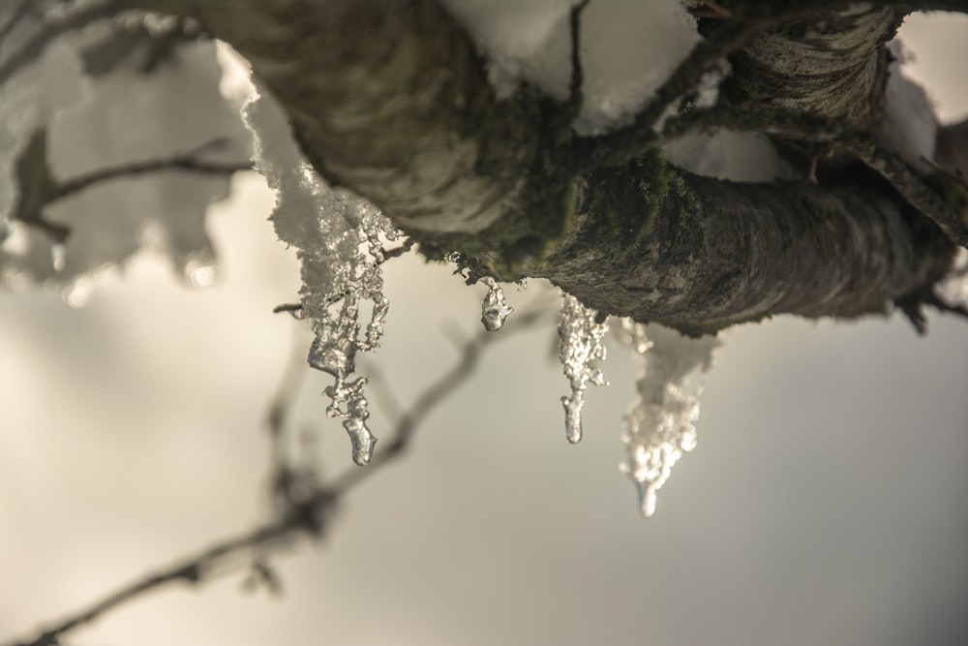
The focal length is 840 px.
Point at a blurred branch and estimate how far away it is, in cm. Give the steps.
Position in the image: (59, 190)
Opposite edges: (20, 192), (251, 161)
Size in the image = sqrt((251 - 20)^2 + (192 - 161)^2) = 233 px
Actual size: about 11.3 cm
Depth = focal length * actual size / size in the image = 840 * 11.3 / 233 = 40.7 cm
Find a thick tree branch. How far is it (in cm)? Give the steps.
Position in the image: (740, 250)
Opposite edges: (559, 247), (952, 253)
Size in the image = sqrt((952 - 559)^2 + (253 - 247)^2) = 393 px
Actual size: about 11.5 cm
Depth = focal length * actual size / size in the image = 840 * 11.5 / 393 = 24.6 cm
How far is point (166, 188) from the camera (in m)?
0.500
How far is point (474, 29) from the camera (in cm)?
18.4
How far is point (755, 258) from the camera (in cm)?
24.4
